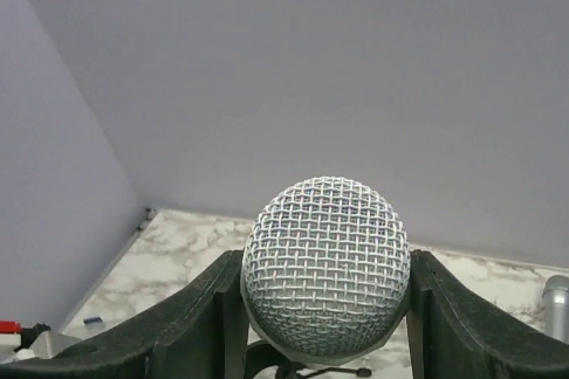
| the white microphone @ (324,284) - width | 0.04 m |
| the white microphone @ (324,284) observed depth | 0.10 m |
